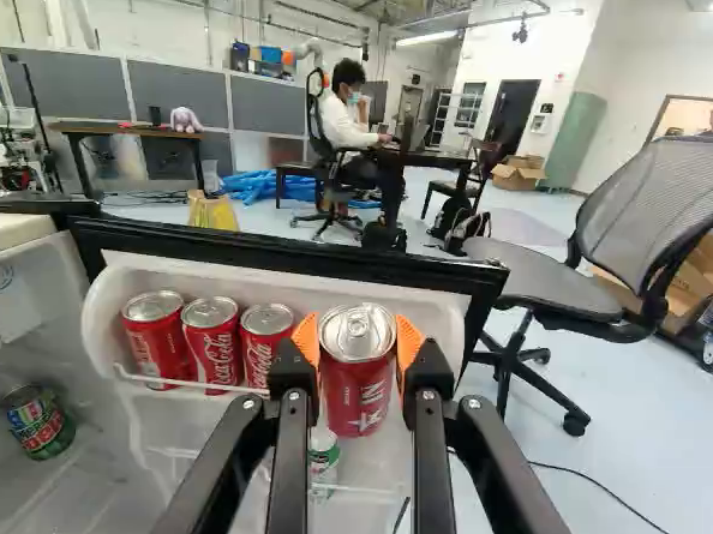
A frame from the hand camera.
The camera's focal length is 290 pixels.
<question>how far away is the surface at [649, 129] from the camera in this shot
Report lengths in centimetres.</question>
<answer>about 512.1 cm</answer>
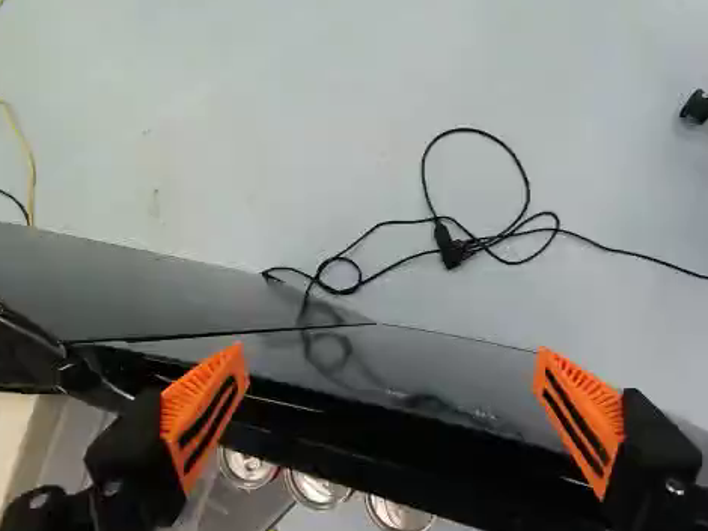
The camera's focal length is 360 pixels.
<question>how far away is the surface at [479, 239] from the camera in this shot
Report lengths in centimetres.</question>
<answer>about 95.6 cm</answer>
